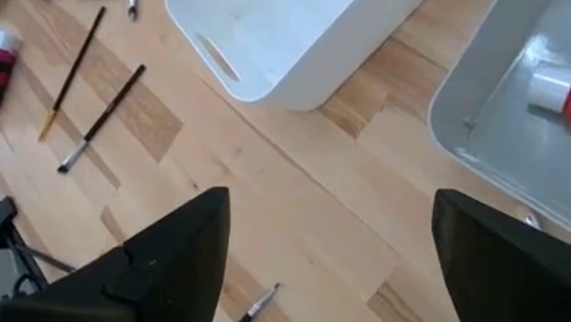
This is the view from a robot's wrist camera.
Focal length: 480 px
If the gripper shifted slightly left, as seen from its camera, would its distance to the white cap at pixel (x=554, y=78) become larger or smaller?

larger

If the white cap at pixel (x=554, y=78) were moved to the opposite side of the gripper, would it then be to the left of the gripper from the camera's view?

yes

